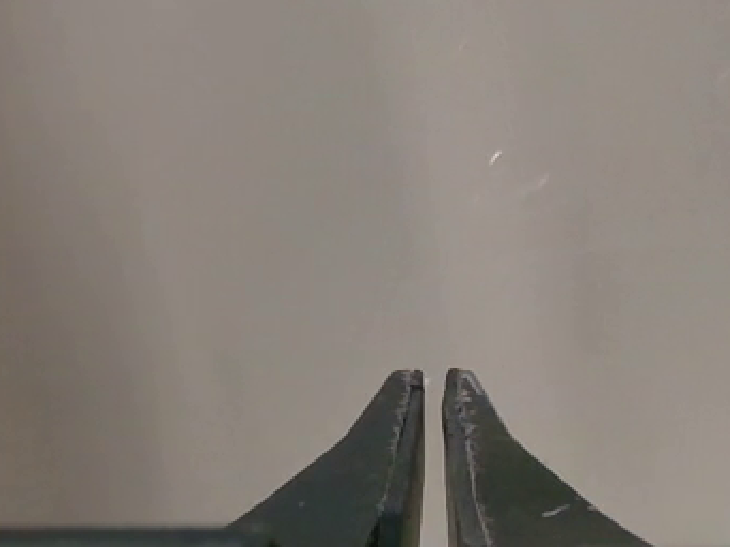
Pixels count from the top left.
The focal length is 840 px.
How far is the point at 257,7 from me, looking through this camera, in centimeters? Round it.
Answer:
32 cm
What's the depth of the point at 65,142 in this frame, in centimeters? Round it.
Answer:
32 cm
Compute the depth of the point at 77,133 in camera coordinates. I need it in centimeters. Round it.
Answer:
32 cm
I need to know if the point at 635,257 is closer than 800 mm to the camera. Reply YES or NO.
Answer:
YES
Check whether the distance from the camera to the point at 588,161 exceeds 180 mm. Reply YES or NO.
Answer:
YES
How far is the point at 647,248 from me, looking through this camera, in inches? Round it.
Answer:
13 in
